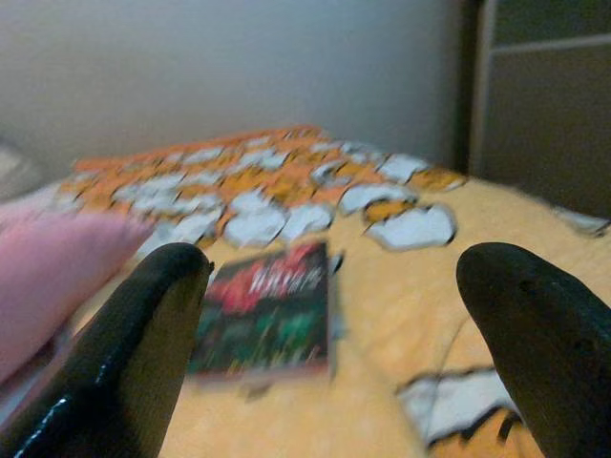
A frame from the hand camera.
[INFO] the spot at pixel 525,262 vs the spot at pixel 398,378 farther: The spot at pixel 398,378.
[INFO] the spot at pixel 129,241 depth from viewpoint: 41.4cm.
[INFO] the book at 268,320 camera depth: 35.7cm.
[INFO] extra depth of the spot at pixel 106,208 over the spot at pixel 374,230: 26.7cm.
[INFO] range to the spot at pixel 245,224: 64.2cm.
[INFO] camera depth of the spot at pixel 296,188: 77.5cm.
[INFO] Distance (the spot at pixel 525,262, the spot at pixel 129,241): 40.9cm.
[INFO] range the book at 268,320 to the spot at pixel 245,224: 30.6cm.
